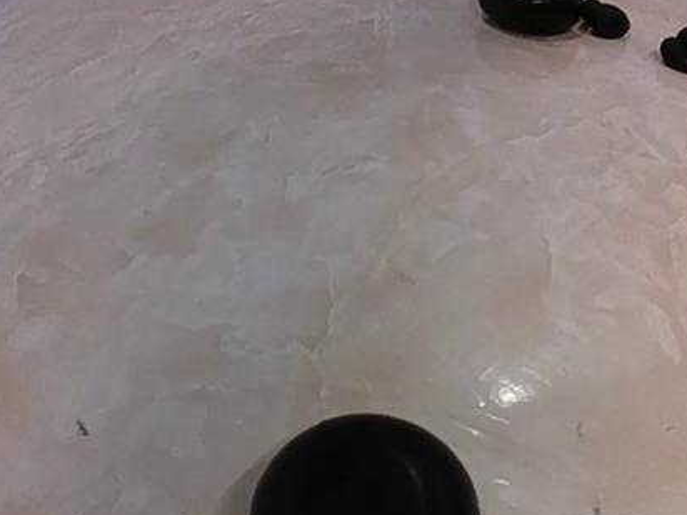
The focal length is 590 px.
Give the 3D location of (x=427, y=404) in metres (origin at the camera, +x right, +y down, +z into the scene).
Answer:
(0.018, 0.031, 0.122)

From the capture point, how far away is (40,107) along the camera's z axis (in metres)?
0.24

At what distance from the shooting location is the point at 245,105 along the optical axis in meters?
0.22

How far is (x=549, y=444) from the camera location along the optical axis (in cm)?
11.2

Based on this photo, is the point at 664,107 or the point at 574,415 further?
the point at 664,107

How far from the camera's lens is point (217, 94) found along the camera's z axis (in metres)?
0.23

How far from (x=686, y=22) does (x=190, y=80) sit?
24.8 centimetres

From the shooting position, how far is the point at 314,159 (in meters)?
0.19

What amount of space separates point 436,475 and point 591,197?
109mm

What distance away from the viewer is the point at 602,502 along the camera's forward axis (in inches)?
3.99

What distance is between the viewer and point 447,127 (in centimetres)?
19.4

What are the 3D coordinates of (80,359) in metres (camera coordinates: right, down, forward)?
(-0.068, 0.025, 0.140)

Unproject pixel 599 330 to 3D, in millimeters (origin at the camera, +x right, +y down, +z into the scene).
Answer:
(61, 17, 131)

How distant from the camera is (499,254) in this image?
151 millimetres

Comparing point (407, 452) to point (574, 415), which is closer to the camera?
point (407, 452)

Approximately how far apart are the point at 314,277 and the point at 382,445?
64mm

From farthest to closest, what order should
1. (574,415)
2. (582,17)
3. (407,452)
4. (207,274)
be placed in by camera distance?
(582,17) → (207,274) → (574,415) → (407,452)

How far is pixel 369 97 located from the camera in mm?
211

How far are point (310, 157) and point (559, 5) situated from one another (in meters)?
0.14

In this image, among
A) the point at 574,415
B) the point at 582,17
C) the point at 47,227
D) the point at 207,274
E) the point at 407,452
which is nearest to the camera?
the point at 407,452

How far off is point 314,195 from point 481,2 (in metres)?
0.14

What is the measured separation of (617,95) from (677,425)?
14.0cm

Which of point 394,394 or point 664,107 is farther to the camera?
point 664,107
